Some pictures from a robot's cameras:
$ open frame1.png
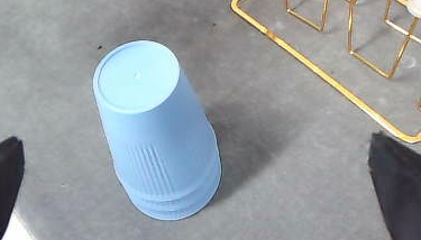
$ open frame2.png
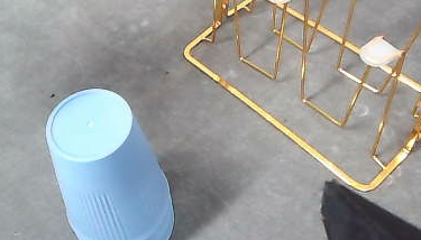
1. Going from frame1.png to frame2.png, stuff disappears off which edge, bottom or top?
Bottom.
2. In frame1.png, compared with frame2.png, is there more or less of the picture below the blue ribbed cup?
More.
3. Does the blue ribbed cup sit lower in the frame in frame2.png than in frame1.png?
Yes.
